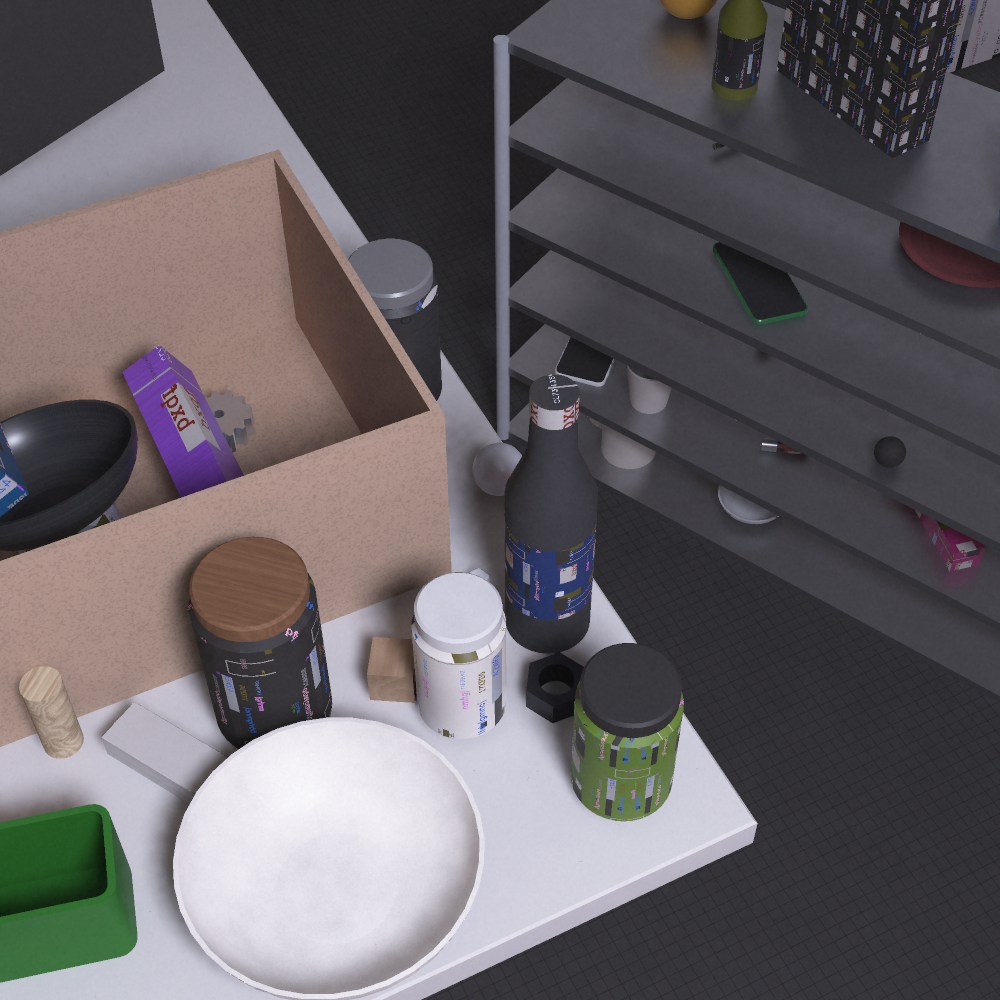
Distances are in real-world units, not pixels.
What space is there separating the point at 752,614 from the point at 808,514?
175 mm

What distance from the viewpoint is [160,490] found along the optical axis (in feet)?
4.008

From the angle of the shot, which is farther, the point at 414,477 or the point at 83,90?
the point at 83,90

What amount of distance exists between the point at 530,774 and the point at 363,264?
392 millimetres

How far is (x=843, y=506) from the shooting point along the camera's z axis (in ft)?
7.244

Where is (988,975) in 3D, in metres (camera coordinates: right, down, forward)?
(0.583, 0.568, 1.941)

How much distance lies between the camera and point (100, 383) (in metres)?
1.293

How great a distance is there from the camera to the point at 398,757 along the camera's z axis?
1036 millimetres

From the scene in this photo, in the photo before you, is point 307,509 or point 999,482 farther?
point 999,482

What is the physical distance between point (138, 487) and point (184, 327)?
14.6 cm

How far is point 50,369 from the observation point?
4.134 ft

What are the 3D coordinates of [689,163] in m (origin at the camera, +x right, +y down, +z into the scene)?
(0.236, -0.419, 2.023)

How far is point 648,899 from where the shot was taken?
200.6 cm

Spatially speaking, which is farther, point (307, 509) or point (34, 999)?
point (307, 509)

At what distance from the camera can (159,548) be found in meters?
1.013

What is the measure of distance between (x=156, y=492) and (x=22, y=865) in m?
0.321

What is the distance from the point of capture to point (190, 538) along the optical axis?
40.12 inches
